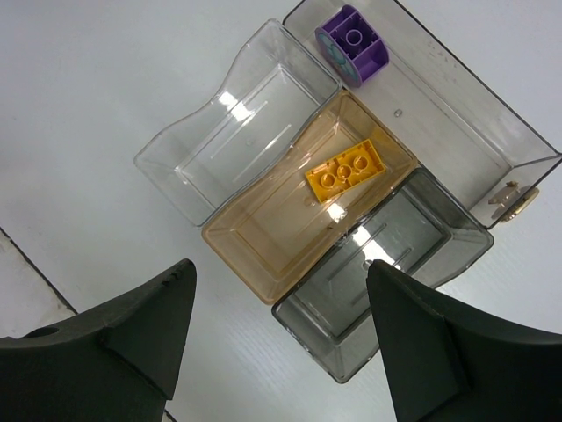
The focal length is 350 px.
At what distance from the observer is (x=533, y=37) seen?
1.016 feet

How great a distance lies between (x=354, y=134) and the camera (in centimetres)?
31.9

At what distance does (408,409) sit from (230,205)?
194 mm

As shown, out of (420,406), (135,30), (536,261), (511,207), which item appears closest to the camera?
(420,406)

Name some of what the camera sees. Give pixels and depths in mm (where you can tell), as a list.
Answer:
- grey bin [342,294]: 322 mm
- long bin [457,114]: 315 mm
- amber bin [263,233]: 329 mm
- clear bin [224,145]
- yellow brick [345,167]: 306 mm

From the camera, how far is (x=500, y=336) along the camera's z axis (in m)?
0.07

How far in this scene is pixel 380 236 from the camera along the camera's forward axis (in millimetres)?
319

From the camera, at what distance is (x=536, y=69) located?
12.18 inches

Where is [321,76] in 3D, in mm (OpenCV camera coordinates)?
(29, -109, 273)

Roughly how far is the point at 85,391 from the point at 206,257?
0.890 feet

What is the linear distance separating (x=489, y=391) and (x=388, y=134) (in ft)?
0.72

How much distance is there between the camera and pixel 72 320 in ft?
0.28

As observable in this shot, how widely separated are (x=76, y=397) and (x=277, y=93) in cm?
30.5

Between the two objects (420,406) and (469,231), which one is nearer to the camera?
(420,406)

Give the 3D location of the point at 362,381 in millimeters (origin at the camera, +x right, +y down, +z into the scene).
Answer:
(72, 157, 321)

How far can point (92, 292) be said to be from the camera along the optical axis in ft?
1.12

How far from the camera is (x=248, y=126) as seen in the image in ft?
1.08

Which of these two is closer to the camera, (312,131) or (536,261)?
(312,131)
